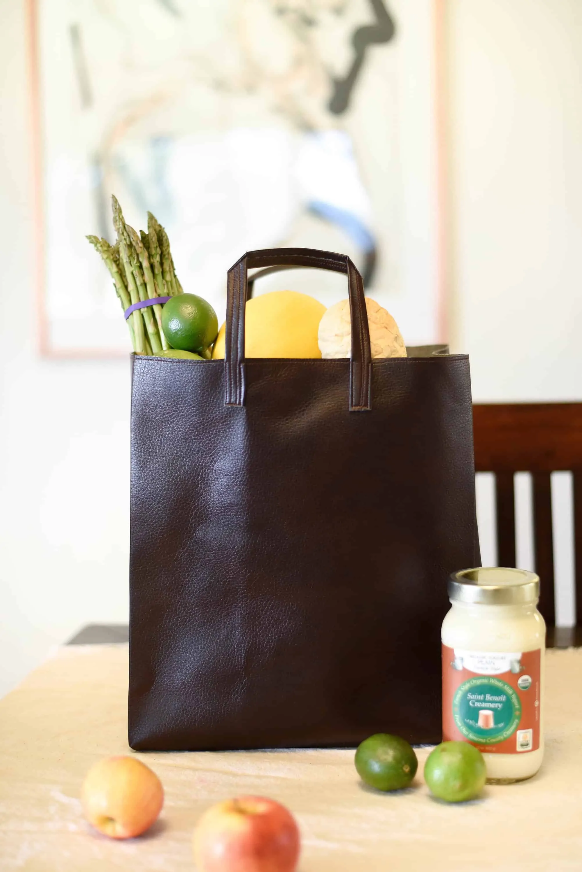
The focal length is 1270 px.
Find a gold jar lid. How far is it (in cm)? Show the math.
Location: (494, 586)
Endpoints: (448, 585), (538, 587)
Span in the image = sqrt((538 - 448)^2 + (587 - 585)^2) = 90 px
Physical span ≈ 7.2 cm
Distance from the camera = focal length * physical span / span in the image = 1270 * 7.2 / 90 = 101.6 cm
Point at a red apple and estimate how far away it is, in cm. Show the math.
Location: (121, 797)
Endpoints: (94, 765), (148, 827)
Span in the image = sqrt((148 - 94)^2 + (827 - 765)^2) = 82 px
Physical span ≈ 6.0 cm
Distance from the camera = focal length * physical span / span in the image = 1270 * 6.0 / 82 = 92.9 cm
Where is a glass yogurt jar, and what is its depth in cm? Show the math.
Location: (496, 670)
Endpoints: (487, 568), (504, 783)
Span in the image = sqrt((504 - 487)^2 + (783 - 568)^2) = 216 px
Physical span ≈ 16.9 cm
Distance from the camera = focal length * physical span / span in the image = 1270 * 16.9 / 216 = 99.4 cm
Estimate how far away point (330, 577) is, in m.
1.077
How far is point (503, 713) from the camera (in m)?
0.990
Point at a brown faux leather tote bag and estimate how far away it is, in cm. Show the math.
Location: (296, 538)
Endpoints: (258, 747), (341, 255)
Span in the image = sqrt((341 - 258)^2 + (747 - 255)^2) = 499 px
Physical span ≈ 42.5 cm
Distance from the camera = focal length * physical span / span in the image = 1270 * 42.5 / 499 = 108.2 cm
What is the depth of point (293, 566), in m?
1.076
